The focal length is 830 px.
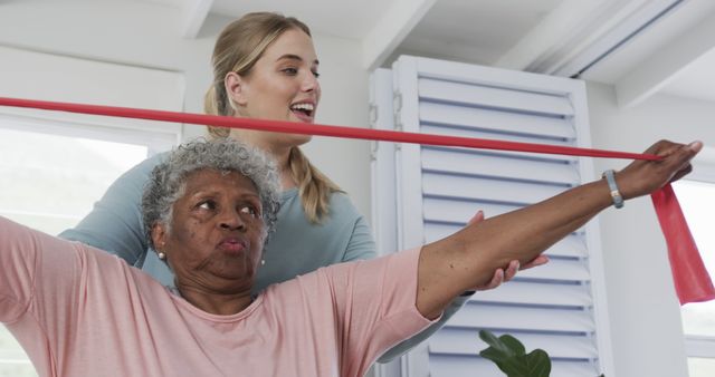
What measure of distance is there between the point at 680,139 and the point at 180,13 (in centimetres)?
197

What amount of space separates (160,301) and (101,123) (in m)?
1.34

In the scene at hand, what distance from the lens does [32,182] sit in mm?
2463

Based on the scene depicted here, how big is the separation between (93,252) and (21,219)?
1243 mm

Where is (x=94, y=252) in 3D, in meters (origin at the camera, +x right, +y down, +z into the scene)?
(-0.42, 0.10, 1.32)

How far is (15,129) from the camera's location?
8.07 ft

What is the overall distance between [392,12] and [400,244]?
787 millimetres

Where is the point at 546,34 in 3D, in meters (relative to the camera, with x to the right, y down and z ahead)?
(0.65, -0.53, 2.85)

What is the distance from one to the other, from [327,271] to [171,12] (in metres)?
1.57

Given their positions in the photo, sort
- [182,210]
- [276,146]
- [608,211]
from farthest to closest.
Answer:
[608,211] > [276,146] > [182,210]

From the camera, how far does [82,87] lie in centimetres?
251

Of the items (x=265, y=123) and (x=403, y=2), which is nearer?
(x=265, y=123)

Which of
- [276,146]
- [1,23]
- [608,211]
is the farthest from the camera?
[608,211]

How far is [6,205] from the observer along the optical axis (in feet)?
7.94

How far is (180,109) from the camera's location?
2582 mm

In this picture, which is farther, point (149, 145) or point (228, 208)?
point (149, 145)

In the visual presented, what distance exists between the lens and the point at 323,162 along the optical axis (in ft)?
9.03

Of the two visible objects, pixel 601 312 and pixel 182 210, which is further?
pixel 601 312

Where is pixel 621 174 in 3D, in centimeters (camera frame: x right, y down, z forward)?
(44, -2, 137)

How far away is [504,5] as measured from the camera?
2.77 meters

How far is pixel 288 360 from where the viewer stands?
1.33 m

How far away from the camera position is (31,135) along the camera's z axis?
249 cm

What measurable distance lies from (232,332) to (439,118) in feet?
4.86
